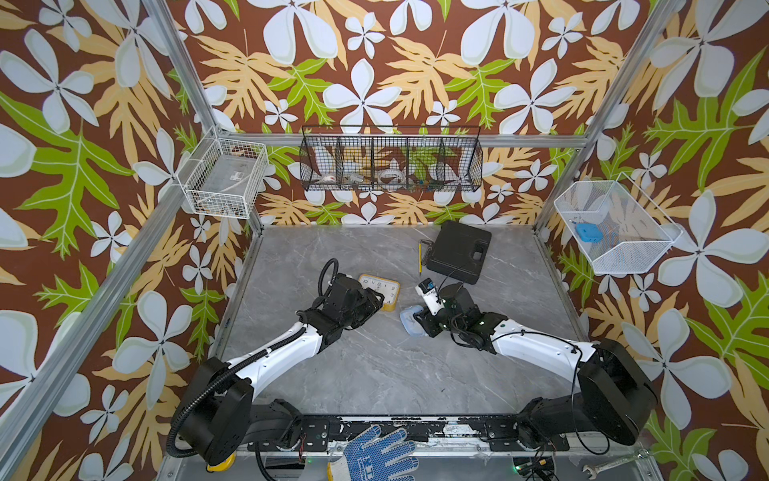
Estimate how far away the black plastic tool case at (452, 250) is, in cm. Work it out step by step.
Actual size ≈ 24.9 cm
Opposite edges: (421, 240), (484, 259)
Apparent size = √((484 - 421)² + (259 - 240)²) = 66 px
Focal length ≈ 290 px
Distance = focal length × actual size / apparent size = 290 × 24.9 / 66 = 109.4 cm
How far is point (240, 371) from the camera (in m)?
0.45
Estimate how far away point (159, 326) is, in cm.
71.0
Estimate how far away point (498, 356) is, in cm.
89.2
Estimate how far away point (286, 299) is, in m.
1.01
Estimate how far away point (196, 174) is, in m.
0.81
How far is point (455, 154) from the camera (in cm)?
98.1
